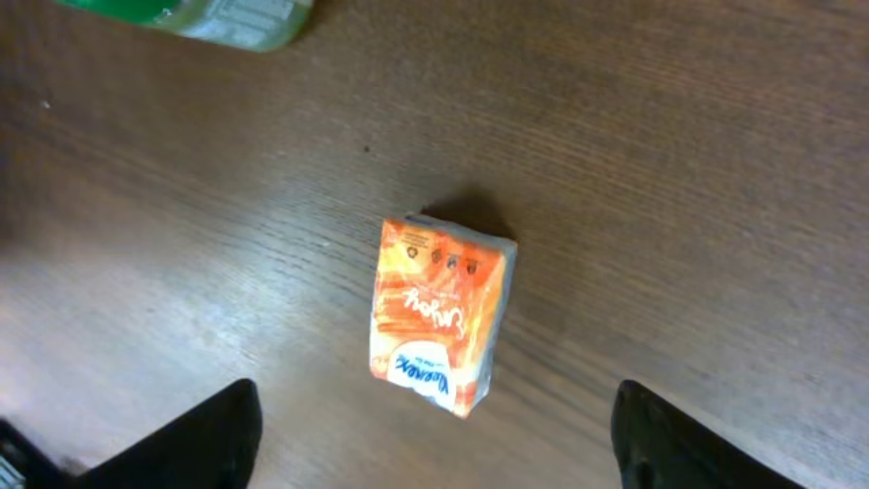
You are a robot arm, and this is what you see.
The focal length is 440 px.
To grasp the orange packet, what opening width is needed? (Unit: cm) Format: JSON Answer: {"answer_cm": 5.4}
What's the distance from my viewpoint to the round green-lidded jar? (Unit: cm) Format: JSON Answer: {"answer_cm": 17.8}
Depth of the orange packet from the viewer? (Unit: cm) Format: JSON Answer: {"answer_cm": 16.8}
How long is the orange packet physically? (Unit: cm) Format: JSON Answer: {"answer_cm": 7.5}
